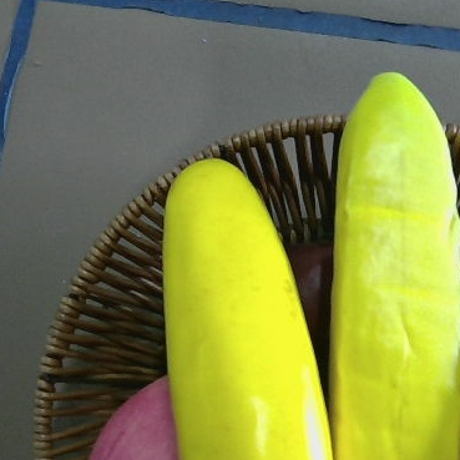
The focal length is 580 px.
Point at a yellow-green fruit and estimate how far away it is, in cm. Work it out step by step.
Location: (248, 404)
Edges: (170, 376), (313, 355)
Size in the image = sqrt((313 - 170)^2 + (376 - 355)^2) = 145 px
Real size: about 4.0 cm
Distance = focal length * real size / size in the image = 580 * 4.0 / 145 = 16.0 cm
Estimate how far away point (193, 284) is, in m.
0.163
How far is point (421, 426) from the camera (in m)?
0.147
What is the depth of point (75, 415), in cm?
23.2
